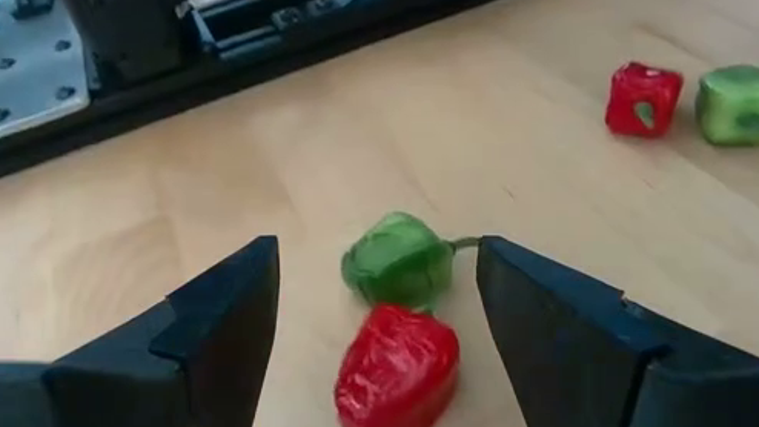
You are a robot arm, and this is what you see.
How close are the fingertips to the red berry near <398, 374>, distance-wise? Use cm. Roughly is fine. 3
